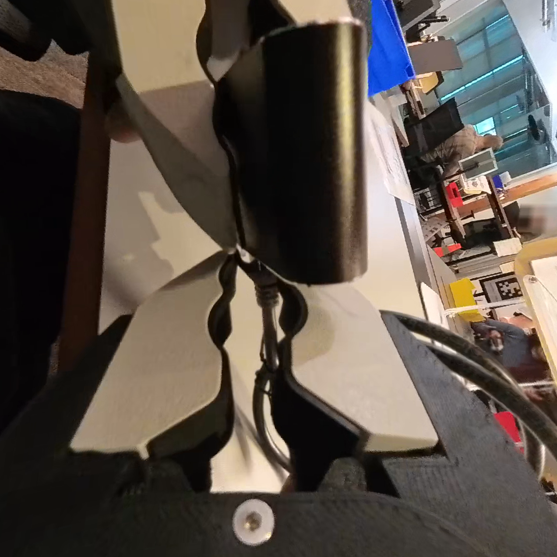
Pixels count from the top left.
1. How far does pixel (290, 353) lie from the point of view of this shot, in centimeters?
8.3
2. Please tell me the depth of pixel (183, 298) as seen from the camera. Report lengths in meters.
0.099
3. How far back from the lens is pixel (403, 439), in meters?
0.066
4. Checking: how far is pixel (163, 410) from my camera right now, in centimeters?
6.9
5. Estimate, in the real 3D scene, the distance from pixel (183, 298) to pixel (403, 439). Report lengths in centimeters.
6.5
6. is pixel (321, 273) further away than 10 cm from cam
No
